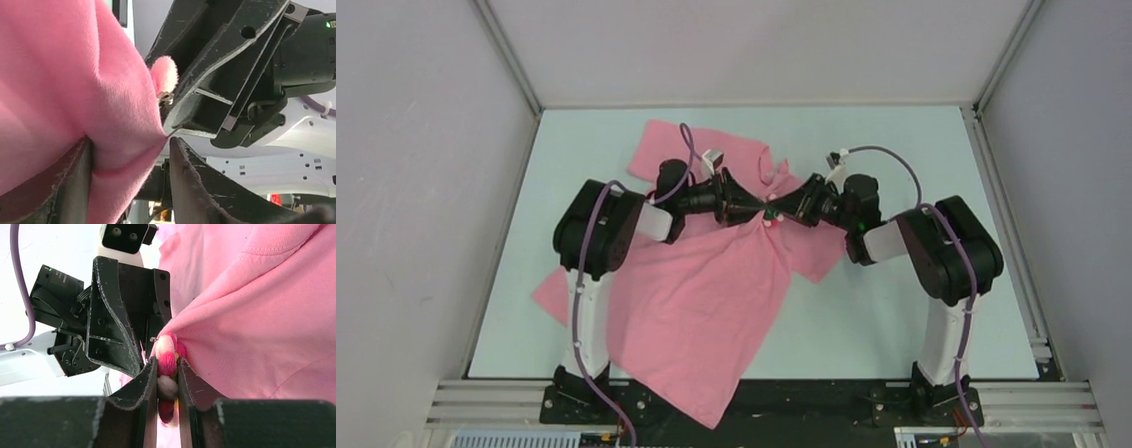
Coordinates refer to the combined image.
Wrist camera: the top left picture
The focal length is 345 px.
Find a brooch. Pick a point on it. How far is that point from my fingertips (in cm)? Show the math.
Where the fingertips would meet: at (130, 144), depth ≈ 14.9 cm
Brooch: at (164, 73), depth ≈ 14.5 cm
Forward = object depth − fingertip depth = 14.5 − 14.9 = -0.4 cm
Right of the fingertips ≈ 1.4 cm
Down from the fingertips ≈ -3.0 cm
Total distance = √(forward² + right² + down²) = √((-0.4)² + 1.4² + (-3.0)²) = 3.3 cm
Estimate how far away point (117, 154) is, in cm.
13.7
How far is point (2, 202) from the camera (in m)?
0.079
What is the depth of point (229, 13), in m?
0.196
